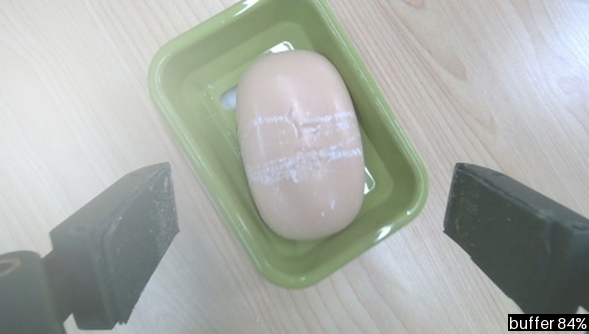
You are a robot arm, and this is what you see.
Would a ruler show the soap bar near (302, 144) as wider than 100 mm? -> no
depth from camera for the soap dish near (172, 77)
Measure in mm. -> 141
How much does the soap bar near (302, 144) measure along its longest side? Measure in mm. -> 89
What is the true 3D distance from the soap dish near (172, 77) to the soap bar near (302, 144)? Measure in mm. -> 69
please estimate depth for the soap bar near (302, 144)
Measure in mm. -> 132
